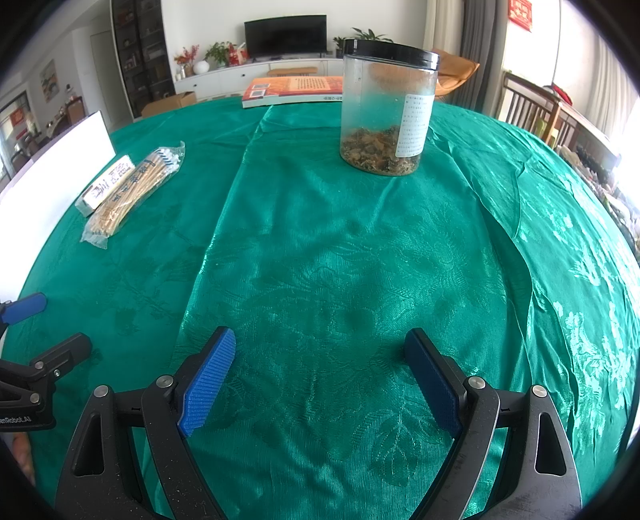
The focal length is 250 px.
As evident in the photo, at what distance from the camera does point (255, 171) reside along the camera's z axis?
215mm

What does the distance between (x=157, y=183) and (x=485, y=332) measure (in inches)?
11.90

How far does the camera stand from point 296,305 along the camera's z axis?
13.1 cm

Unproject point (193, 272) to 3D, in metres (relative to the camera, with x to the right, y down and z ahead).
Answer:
(-0.080, 0.005, 0.146)

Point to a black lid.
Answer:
(391, 52)

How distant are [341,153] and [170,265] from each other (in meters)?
0.185

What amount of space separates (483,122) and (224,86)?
2.768 metres

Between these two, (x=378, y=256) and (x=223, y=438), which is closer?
(x=223, y=438)

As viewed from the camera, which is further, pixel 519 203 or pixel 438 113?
pixel 438 113

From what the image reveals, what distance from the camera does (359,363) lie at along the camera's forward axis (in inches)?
4.36

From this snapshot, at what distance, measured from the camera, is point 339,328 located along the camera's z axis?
0.402ft

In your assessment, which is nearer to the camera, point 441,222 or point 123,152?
point 441,222

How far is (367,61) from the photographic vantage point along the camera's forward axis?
13.6 cm

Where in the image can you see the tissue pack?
(106, 186)

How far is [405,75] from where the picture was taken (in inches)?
5.36

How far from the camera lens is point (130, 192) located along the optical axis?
178mm

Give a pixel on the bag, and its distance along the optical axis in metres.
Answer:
(134, 192), 0.181 metres

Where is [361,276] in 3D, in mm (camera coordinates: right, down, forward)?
(26, 7, 142)

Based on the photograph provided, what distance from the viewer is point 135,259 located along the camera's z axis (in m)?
0.154
